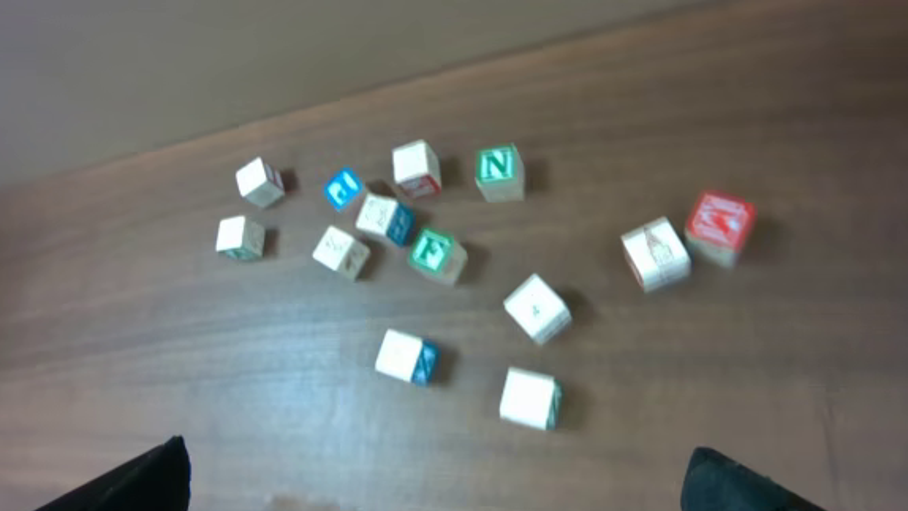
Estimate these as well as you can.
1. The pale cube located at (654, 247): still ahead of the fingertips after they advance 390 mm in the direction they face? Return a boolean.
False
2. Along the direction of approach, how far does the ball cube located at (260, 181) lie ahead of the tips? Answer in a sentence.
Looking down the gripper's axis, the fingertips are behind the ball cube located at (260, 181) by 399 mm.
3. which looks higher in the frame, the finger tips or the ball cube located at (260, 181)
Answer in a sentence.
In the frame, the ball cube located at (260, 181) appears higher than the finger tips.
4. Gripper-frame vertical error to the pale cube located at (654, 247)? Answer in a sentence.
The TCP, moving up or down in the gripper frame to center on the pale cube located at (654, 247), needs to go 41 mm down.
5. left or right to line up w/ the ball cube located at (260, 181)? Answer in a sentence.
The lateral correction needed for the ball cube located at (260, 181) is to the left.
